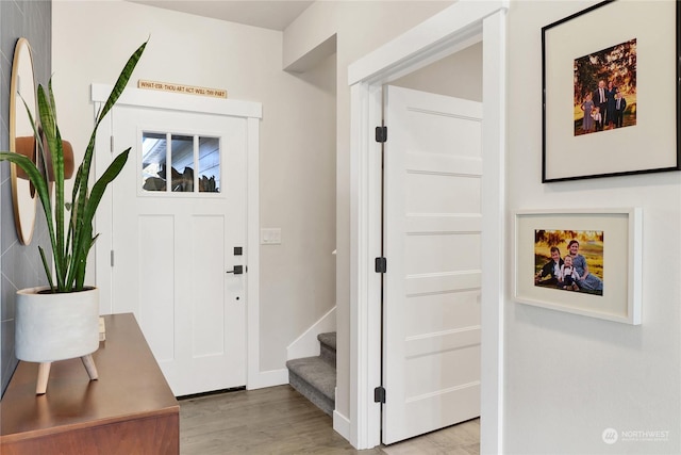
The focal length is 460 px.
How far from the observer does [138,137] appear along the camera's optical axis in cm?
307

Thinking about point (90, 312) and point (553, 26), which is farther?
point (553, 26)

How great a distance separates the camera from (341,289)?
2.73 metres

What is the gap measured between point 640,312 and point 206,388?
2.85 m

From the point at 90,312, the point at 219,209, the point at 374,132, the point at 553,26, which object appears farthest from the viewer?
the point at 219,209

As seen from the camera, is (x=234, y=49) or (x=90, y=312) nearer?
(x=90, y=312)

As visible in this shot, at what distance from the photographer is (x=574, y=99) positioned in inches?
54.4

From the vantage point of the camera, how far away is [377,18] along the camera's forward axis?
7.70ft

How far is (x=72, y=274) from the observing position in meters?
1.24

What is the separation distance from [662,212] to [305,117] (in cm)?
276

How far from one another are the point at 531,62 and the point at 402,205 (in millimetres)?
1130

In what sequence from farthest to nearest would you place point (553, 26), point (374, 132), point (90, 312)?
point (374, 132) > point (553, 26) > point (90, 312)

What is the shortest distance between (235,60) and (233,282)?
1.62m

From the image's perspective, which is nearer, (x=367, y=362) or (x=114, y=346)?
(x=114, y=346)

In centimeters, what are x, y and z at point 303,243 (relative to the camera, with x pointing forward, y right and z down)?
(360, -29, 12)

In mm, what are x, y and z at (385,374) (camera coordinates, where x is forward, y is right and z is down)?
(2506, 245, 797)

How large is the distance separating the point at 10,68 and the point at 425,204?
1.94m

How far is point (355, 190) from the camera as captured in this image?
2.51 metres

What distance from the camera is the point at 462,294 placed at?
108 inches

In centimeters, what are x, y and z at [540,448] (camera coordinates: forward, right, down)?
(150, 65, 72)

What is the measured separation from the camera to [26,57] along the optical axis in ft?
5.34

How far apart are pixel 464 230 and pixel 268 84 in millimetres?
1825

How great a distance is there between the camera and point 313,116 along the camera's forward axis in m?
3.61
